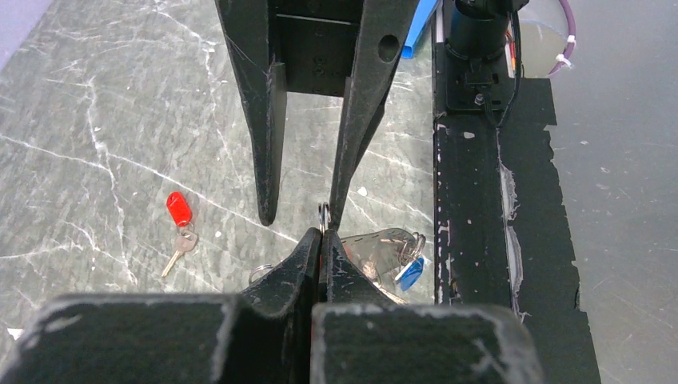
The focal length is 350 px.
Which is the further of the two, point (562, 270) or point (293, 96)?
point (293, 96)

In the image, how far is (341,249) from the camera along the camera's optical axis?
0.116 metres

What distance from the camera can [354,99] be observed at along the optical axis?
136 millimetres

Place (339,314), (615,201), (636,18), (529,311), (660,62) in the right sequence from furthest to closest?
(636,18) → (660,62) → (615,201) → (529,311) → (339,314)

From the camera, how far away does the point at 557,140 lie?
13.79 inches

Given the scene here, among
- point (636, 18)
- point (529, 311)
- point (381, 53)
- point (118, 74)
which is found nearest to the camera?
point (381, 53)

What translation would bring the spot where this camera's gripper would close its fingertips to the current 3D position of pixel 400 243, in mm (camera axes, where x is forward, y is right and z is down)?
(178, 66, 29)

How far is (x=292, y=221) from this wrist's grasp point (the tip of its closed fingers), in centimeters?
21.7

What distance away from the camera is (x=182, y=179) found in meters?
0.410

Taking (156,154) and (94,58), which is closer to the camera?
(156,154)

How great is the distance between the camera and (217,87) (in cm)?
47.4

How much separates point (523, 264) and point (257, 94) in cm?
27.5

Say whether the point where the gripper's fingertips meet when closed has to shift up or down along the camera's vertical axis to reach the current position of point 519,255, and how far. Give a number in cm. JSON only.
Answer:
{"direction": "down", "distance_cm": 3.7}

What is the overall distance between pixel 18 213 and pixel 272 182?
0.466 m

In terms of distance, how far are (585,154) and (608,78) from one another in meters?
0.108

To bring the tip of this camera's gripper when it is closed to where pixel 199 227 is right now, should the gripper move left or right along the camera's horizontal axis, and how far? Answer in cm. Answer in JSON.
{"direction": "left", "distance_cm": 14.5}

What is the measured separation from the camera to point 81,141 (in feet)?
1.536

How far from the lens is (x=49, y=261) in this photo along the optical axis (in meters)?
0.387

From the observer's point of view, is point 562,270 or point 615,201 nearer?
point 562,270

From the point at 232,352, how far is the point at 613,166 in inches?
16.02

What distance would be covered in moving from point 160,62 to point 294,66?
0.450m

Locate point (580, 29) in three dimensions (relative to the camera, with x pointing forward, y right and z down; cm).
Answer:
(41.2, 29.3, -19.9)

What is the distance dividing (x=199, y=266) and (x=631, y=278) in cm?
39.3

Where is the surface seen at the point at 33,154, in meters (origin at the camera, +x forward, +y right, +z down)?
(0.473, -0.423, -0.056)

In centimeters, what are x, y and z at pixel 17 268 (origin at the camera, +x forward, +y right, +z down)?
(39.0, -36.6, 8.5)

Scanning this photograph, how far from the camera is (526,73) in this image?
0.396 metres

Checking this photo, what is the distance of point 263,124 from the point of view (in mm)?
139
